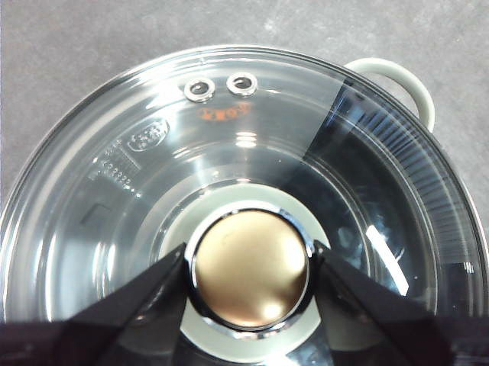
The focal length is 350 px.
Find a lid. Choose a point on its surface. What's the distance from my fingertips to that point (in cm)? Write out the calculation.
Where the fingertips would meet: pixel (253, 266), depth ≈ 12.3 cm
Lid: pixel (201, 131), depth ≈ 21.5 cm
Ahead = object depth - fingertip depth = 21.5 - 12.3 = 9.2 cm
Right of the fingertips ≈ -3.1 cm
Down from the fingertips ≈ -6.2 cm
Total distance = √(ahead² + right² + down²) = √(9.2² + (-3.1)² + (-6.2)²) = 11.5 cm
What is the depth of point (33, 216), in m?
0.177
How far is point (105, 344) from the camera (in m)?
0.062
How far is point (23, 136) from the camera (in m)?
0.332
